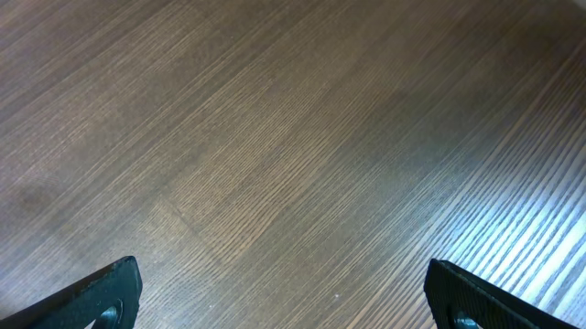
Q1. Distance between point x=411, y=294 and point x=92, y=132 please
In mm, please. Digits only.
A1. 363

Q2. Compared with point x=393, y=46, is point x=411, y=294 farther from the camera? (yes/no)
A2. no

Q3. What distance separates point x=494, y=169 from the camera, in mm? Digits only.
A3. 312

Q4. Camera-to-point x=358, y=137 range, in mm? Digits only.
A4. 315

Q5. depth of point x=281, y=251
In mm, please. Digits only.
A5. 291

